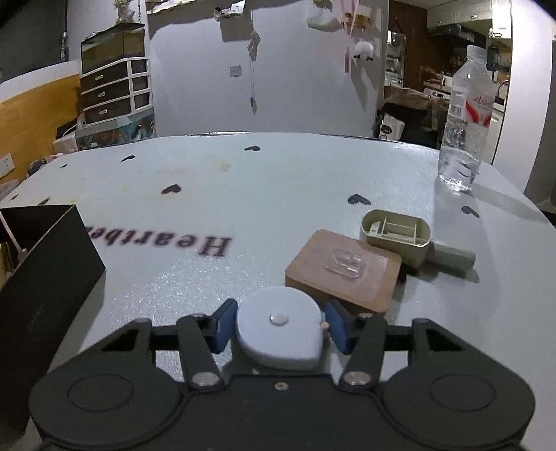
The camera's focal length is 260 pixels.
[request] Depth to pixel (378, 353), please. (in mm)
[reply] ~67 mm
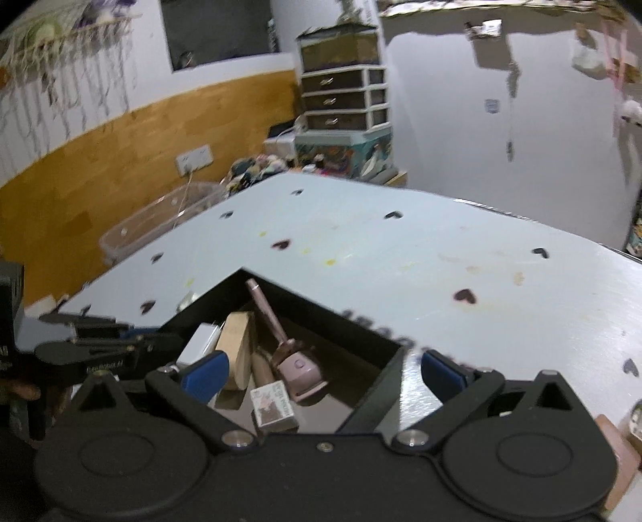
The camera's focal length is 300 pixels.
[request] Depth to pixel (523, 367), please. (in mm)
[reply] ~238 mm
